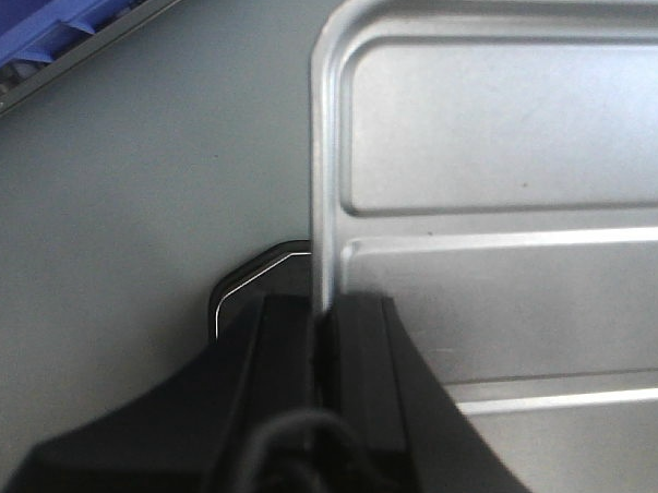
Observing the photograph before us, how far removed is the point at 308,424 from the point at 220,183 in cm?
85.2

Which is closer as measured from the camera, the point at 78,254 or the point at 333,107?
the point at 333,107

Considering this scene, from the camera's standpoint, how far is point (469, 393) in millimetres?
145

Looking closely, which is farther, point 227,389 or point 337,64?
point 337,64

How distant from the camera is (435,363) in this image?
14.1cm

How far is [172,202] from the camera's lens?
2.942ft

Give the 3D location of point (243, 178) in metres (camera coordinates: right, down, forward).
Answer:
(-0.143, -0.114, 0.900)

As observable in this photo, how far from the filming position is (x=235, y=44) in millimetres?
874

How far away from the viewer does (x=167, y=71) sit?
34.48 inches

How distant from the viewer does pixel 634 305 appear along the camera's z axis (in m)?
0.143

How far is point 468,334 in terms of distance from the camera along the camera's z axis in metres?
0.139

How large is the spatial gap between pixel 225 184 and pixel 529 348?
799mm

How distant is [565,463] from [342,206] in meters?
0.098

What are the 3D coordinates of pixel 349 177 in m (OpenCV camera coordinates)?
(0.005, -0.015, 0.119)

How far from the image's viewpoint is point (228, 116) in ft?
2.900

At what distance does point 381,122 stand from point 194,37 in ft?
2.792

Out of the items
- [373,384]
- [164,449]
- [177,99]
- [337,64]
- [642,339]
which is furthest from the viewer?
[177,99]
